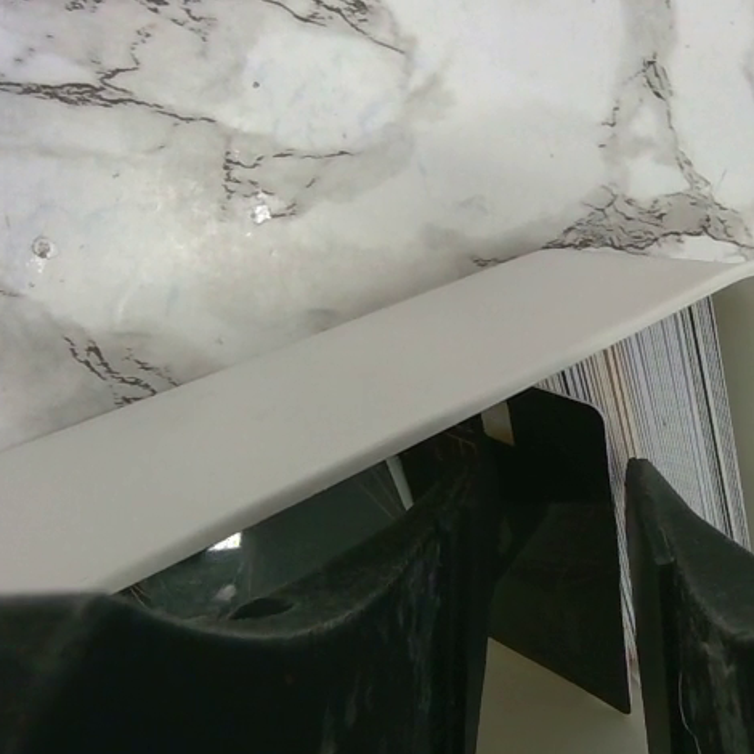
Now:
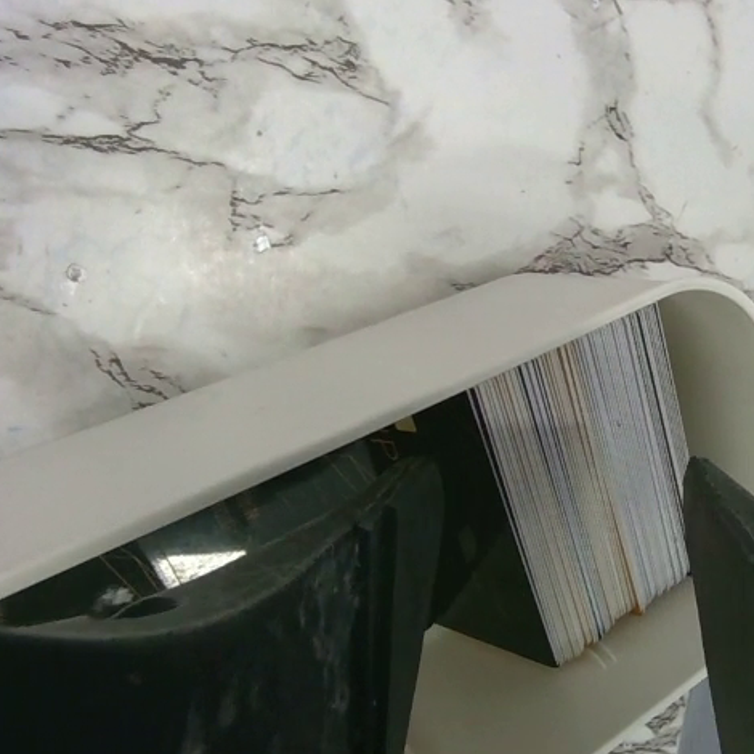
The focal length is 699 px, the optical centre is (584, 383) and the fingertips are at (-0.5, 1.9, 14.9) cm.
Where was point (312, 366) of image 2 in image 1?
[324, 357]
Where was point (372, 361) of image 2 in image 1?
[393, 354]
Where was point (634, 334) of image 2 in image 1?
[685, 321]
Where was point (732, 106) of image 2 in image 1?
out of view
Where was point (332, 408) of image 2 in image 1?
[352, 415]
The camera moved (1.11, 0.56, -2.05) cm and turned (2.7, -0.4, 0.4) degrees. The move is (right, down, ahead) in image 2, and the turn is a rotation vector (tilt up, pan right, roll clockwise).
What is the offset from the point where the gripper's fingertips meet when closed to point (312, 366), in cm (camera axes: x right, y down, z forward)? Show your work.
In image 1: (324, 357)
Lens distortion: small
Without the rotation = (324, 357) rotated by (-2.7, 0.4, -0.4) degrees = (330, 392)
Disparity in y = 392 - 366 = 26 px
Pixels from centre = 392 - 383 = 9 px
Depth = (focal length * move down - pixels from centre * move ahead) / disparity = (699 * 0.56 - 9 * (-2.05)) / 26 = (391.44 - (-18.45)) / 26 = 409.89 / 26 = 15.8 cm
Right of the camera = (x - centre x) * depth / focal length = (312 - 584) * 15.8 / 699 = -6.1 cm
Down from the camera = (y - centre y) * depth / focal length = (366 - 383) * 15.8 / 699 = -0.4 cm
Offset = (right, down, depth) - fingertips = (-6.1, -0.4, 15.8) - (-0.5, 1.9, 14.9) = (-5.6, -2.3, 0.9) cm
Between the fingers? no
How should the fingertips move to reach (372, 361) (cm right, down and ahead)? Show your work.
In image 1: (393, 354)
Lens distortion: small
Without the rotation = (393, 354) rotated by (-2.7, 0.4, -0.4) degrees = (398, 388)
Disparity in y = 388 - 361 = 27 px
Pixels from centre = 388 - 383 = 5 px
Depth = (focal length * move down - pixels from centre * move ahead) / disparity = (699 * 0.56 - 5 * (-2.05)) / 27 = (391.44 - (-10.25)) / 27 = 401.69 / 27 = 14.9 cm
Right of the camera = (x - centre x) * depth / focal length = (372 - 584) * 14.9 / 699 = -4.5 cm
Down from the camera = (y - centre y) * depth / focal length = (361 - 383) * 14.9 / 699 = -0.5 cm
Offset = (right, down, depth) - fingertips = (-4.5, -0.5, 14.9) - (-0.5, 1.9, 14.9) = (-4.0, -2.4, 0.0) cm
Between the fingers? no
